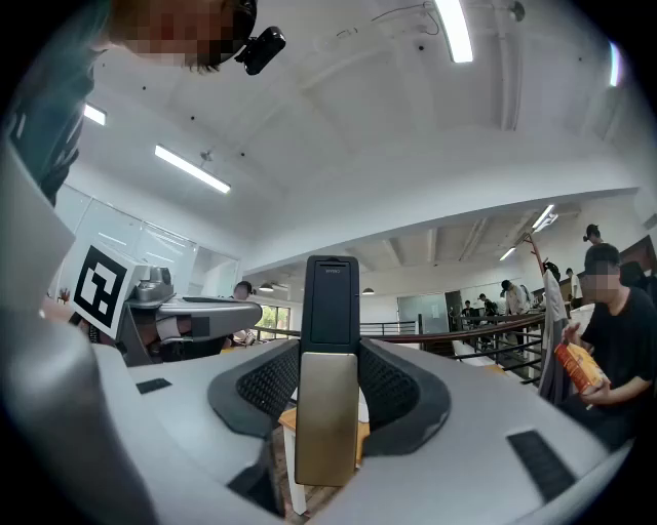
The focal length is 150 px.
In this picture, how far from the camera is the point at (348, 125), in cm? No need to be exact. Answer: 179 centimetres
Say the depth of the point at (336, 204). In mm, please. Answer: 2213 millimetres
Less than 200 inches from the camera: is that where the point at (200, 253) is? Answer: Yes
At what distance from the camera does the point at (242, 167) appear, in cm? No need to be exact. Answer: 234 centimetres
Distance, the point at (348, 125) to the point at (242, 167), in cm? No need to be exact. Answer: 194 centimetres
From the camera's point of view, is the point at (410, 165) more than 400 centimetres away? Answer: No
